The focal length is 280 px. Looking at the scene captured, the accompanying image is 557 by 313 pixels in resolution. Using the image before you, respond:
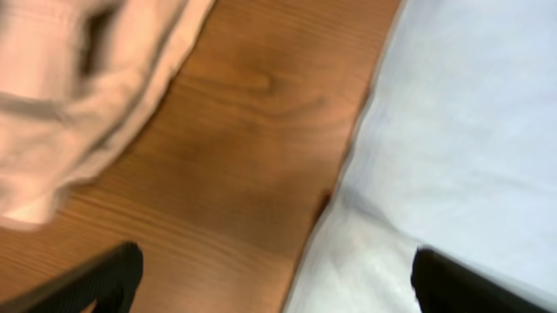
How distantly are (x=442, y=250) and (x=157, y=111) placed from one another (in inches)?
9.20

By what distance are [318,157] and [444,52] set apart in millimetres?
113

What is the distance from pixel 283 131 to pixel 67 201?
0.579 feet

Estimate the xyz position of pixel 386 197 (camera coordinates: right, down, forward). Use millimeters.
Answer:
(78, 30, 206)

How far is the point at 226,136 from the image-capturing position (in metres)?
0.21

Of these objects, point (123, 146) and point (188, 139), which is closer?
point (123, 146)

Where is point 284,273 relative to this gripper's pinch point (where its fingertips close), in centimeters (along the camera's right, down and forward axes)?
(0.5, 5.5, 12.1)

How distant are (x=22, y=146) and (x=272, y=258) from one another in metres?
0.17

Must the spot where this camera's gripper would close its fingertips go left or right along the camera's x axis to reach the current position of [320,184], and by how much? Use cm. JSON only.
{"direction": "right", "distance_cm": 3.1}

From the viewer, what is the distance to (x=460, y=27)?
0.19 m

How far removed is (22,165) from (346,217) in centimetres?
19.7

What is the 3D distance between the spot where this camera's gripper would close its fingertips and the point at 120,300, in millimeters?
49

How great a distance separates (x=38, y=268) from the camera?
0.23 metres

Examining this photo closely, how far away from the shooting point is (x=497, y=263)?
0.21 meters

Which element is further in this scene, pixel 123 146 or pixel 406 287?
pixel 406 287

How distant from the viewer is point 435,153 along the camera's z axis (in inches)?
7.90

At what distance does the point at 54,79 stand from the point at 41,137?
3.4 centimetres

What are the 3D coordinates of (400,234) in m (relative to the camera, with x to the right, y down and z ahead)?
(0.090, 0.057, 0.208)

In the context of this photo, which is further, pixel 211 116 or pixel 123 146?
pixel 211 116

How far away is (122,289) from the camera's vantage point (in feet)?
0.28

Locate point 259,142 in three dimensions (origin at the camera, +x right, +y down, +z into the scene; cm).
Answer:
(-1.4, -1.1, 20.6)

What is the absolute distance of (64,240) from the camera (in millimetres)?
222

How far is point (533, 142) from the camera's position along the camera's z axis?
196 mm

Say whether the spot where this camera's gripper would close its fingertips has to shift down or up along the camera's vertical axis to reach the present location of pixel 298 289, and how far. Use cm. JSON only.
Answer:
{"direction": "down", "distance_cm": 6.8}

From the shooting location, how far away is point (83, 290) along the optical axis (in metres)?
0.07
